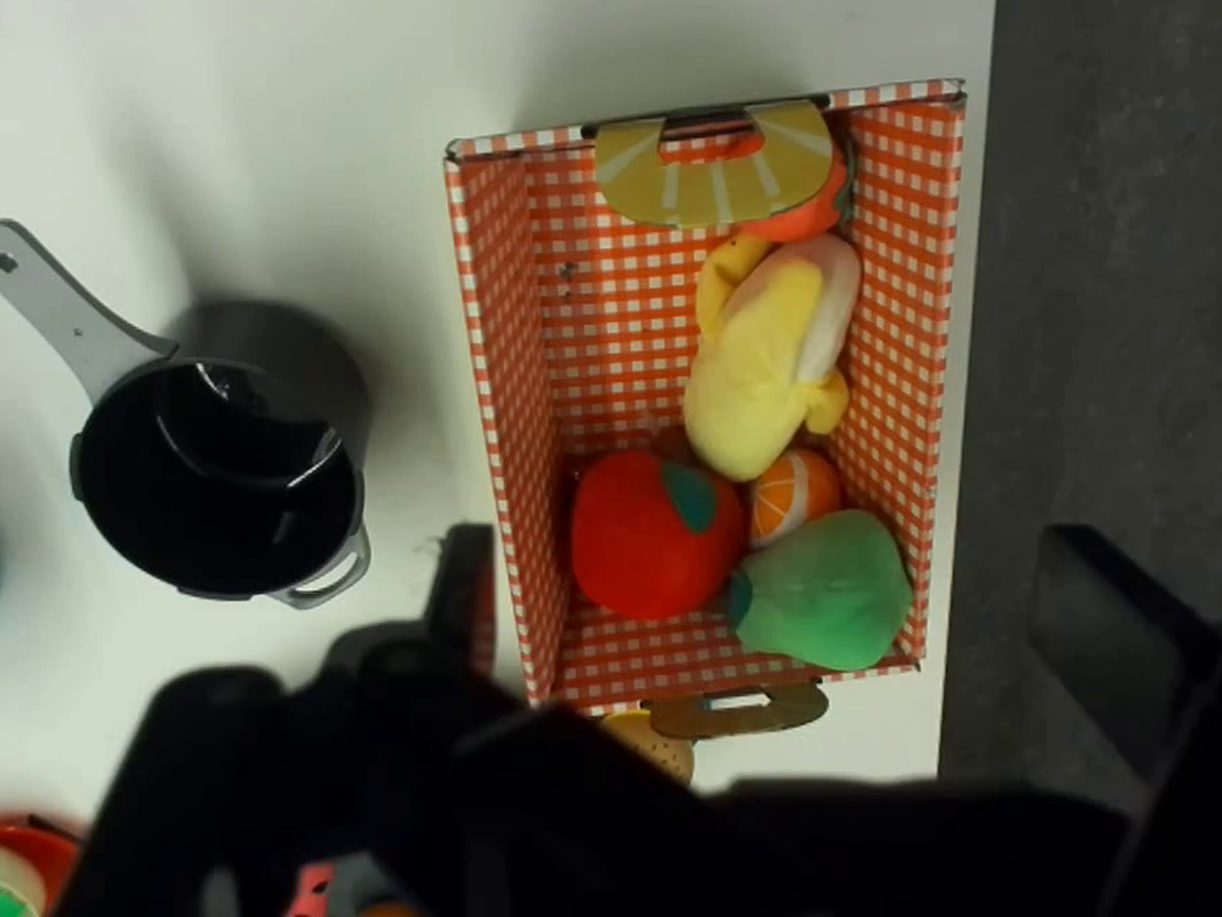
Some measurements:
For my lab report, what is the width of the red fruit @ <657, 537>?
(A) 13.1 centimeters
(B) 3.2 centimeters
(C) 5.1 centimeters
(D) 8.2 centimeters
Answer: (D)
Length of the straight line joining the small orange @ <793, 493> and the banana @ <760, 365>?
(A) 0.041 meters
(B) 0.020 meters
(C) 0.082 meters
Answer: (C)
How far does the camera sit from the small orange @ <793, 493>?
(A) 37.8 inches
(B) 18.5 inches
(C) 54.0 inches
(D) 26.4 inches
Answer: (B)
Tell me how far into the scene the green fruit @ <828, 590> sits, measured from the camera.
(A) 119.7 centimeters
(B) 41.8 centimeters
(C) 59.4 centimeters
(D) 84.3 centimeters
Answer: (B)
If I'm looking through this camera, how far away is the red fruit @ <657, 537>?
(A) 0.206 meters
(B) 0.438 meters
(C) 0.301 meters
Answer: (B)
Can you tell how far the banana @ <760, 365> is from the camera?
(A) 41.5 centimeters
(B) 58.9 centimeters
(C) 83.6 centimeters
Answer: (A)
